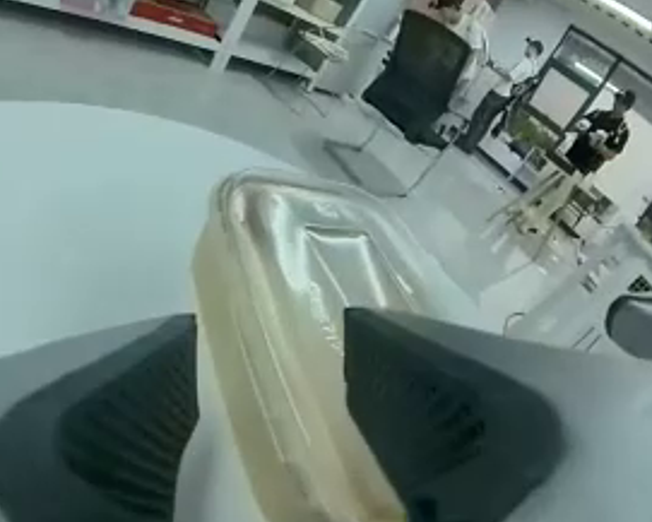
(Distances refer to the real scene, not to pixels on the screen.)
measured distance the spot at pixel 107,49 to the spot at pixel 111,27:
0.40 m
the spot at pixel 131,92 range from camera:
1.50 m
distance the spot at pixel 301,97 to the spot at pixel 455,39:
1.55 m
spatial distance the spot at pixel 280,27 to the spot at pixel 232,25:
1.13 m
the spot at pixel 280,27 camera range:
2.94 m
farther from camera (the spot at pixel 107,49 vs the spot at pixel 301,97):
the spot at pixel 301,97
